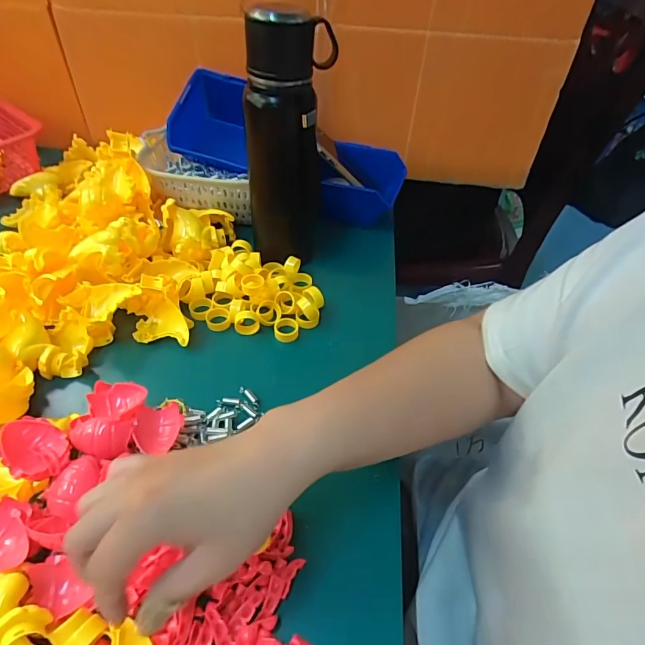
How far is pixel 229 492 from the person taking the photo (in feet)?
0.72

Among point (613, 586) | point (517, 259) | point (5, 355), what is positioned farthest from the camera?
point (517, 259)

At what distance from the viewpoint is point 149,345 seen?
0.44 metres

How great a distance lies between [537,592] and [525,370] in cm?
14.4

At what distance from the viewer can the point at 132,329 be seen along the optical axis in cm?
44.6

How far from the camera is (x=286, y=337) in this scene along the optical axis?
0.45 m

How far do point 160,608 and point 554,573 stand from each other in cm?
22.3

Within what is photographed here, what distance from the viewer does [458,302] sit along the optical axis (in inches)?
26.68

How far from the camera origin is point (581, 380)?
0.878ft

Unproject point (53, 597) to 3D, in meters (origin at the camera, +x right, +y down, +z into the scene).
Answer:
(-0.172, 0.177, 0.260)

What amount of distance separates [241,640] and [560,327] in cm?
28.7

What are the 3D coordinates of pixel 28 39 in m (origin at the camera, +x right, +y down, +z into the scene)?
(-0.402, -0.380, 0.613)

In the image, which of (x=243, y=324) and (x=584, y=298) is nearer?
(x=584, y=298)

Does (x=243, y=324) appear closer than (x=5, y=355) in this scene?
No

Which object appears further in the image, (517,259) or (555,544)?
(517,259)

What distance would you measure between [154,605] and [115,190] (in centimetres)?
46.2

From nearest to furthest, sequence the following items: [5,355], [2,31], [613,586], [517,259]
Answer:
[613,586], [5,355], [2,31], [517,259]

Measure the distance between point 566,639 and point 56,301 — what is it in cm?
47.7

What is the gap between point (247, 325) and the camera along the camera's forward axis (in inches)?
17.96

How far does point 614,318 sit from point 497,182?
51.7 centimetres

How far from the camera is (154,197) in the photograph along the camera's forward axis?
59.2 cm

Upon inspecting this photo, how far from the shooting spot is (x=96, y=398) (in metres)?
0.35

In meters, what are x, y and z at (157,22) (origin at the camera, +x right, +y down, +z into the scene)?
(-0.221, -0.395, 0.606)
